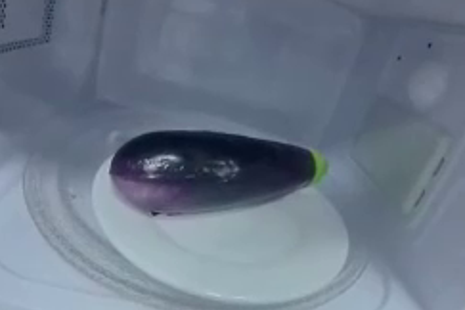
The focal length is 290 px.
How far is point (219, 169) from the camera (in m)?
0.15
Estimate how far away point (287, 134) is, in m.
0.36
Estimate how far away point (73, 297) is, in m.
0.11
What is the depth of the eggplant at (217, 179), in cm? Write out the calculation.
Real size ≈ 4.4 cm
Opposite edges: (217, 132), (217, 211)
Size in the image = 211 - 132 = 79 px
Distance = focal length × real size / size in the image = 290 × 4.4 / 79 = 16.2 cm
